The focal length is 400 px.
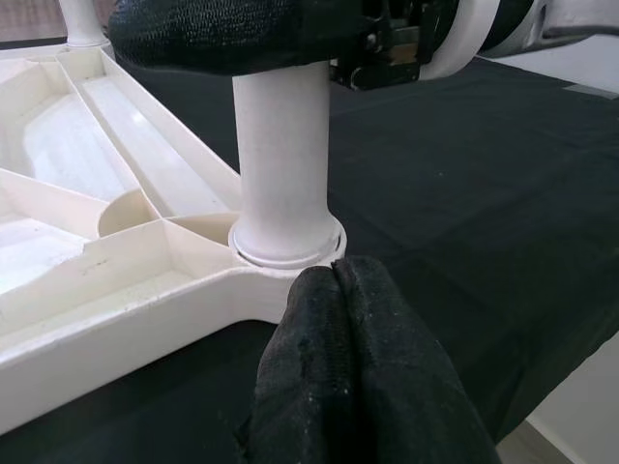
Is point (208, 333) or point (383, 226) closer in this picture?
point (208, 333)

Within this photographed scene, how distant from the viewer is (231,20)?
0.295 ft

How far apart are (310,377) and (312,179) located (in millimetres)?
108

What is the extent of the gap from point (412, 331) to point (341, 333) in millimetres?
13

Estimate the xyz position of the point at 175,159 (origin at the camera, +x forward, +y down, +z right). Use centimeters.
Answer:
(30.1, -5.8, -10.5)

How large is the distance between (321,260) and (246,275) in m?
0.034

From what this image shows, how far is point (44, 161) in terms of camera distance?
11.90 inches

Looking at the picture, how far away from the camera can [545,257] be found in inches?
9.80

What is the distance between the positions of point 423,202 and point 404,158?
0.077 m

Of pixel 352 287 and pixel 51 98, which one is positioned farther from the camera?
pixel 51 98

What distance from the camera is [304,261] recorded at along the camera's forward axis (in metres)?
0.175

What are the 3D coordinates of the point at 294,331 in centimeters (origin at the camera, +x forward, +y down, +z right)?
(6.8, 1.7, -0.3)

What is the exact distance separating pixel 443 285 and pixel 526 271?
0.192 ft

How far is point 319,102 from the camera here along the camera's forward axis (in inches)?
5.44

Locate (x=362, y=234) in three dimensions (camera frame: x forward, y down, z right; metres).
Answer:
(0.256, 0.000, 0.033)

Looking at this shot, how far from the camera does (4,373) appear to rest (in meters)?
0.126

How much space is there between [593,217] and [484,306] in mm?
150

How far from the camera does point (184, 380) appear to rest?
163mm

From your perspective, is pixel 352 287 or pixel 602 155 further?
pixel 602 155

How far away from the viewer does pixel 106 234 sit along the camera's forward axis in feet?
0.649

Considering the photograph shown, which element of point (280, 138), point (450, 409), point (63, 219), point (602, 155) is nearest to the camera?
point (450, 409)

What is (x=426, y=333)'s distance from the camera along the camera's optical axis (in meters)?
0.070

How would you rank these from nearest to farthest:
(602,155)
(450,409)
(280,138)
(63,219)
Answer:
(450,409) < (280,138) < (63,219) < (602,155)
